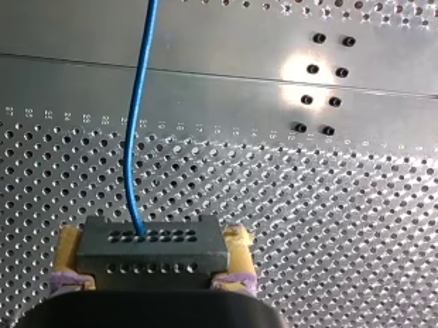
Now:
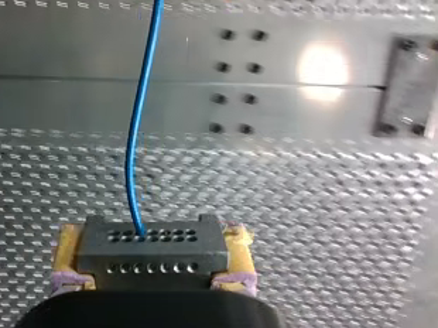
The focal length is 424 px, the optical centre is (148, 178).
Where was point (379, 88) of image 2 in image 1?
out of view
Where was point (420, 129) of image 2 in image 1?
out of view
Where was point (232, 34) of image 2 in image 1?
[323, 38]
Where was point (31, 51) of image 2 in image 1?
[131, 41]
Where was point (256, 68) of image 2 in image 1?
[345, 73]
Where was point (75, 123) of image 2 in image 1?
[164, 115]
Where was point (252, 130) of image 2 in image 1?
[333, 132]
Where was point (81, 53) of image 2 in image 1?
[180, 46]
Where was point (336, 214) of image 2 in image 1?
[401, 217]
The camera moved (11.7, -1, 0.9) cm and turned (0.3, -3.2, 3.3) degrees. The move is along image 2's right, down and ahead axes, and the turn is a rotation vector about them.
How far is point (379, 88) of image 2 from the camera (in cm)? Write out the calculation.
Same point in image 1: out of view, so can't triangulate
Estimated depth ≈ 43.0 cm
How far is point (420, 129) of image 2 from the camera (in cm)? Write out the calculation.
Same point in image 1: out of view, so can't triangulate
Estimated depth ≈ 43.5 cm
